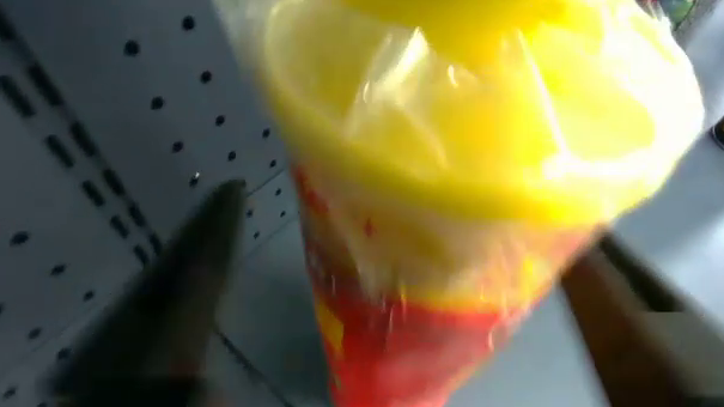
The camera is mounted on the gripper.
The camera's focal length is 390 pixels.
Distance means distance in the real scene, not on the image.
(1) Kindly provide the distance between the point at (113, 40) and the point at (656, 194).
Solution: That's roughly 37.6 centimeters.
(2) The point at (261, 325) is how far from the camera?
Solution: 24.5 centimeters, roughly.
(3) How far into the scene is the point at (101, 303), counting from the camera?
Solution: 20.2 centimeters or so.
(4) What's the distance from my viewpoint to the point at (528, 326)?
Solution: The camera is 24.5 centimeters from the point at (528, 326).
